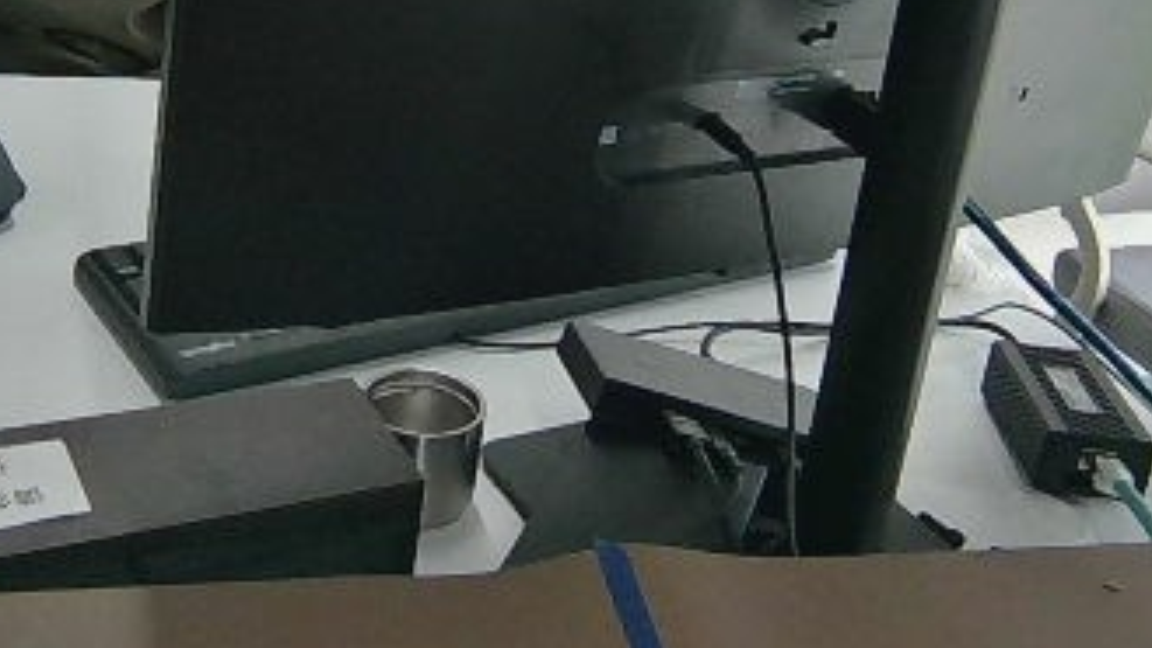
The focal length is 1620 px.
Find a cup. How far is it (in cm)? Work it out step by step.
Position in the image: (432, 411)
Endpoints: (413, 369), (468, 506)
Span in pixels = sqrt((468 - 413)**2 + (506 - 369)**2) = 148 px
True span ~ 6.7 cm
Distance = focal length * true span / span in pixels = 1620 * 6.7 / 148 = 73.3 cm
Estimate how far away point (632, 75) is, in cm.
62.1
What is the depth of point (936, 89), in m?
0.587
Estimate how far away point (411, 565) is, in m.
0.652
